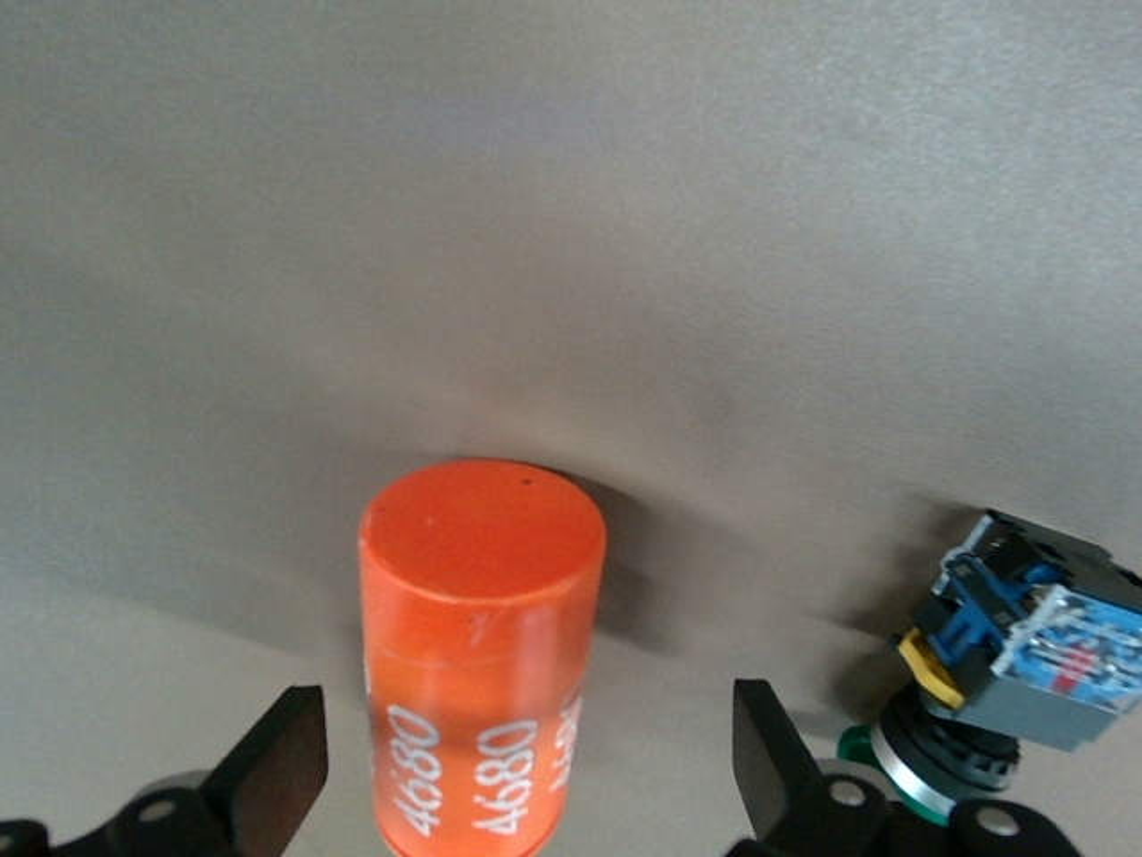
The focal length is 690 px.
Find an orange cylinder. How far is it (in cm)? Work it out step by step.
Position in the image: (482, 552)
Opposite edges: (364, 657), (587, 657)
Span in pixels = 587 − 364 = 223 px
Physical span ≈ 4.3 cm
Depth = focal length × physical span ÷ span in pixels = 690 × 4.3 ÷ 223 = 13.3 cm
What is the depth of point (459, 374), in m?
0.140
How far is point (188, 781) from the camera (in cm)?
12.2
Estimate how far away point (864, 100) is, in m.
0.116
